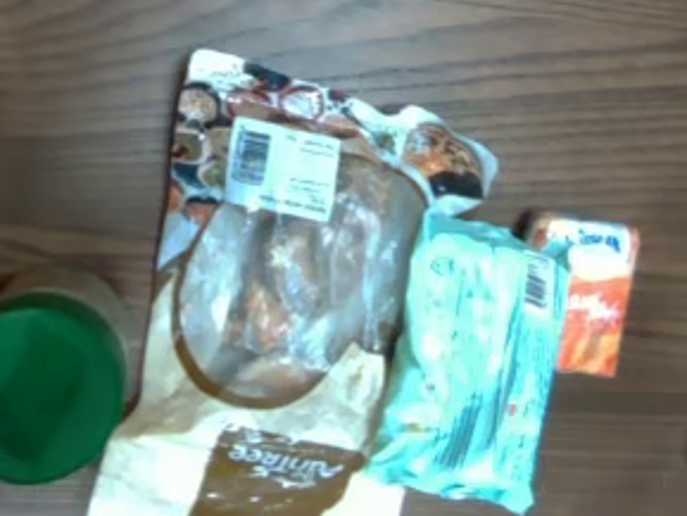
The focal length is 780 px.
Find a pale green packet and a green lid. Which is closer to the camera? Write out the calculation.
Pale green packet: at (476, 357), depth ~ 34.6 cm
Green lid: at (32, 381), depth ~ 27.7 cm
Compare the depths: 27.7 < 34.6
Answer: green lid
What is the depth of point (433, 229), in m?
0.35
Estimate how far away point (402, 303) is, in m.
0.35
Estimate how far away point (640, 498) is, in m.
0.42
